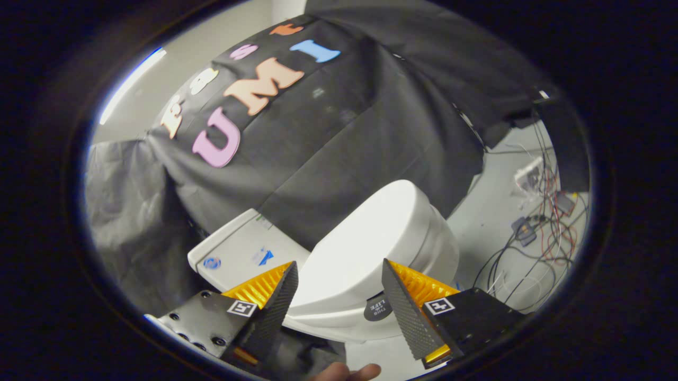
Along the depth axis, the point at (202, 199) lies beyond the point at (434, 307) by 66.2cm.
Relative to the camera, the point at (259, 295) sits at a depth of 8.3cm.
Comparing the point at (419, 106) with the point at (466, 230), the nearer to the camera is the point at (466, 230).
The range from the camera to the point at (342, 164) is 73.7cm.
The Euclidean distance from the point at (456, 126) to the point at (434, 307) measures 98.5cm.
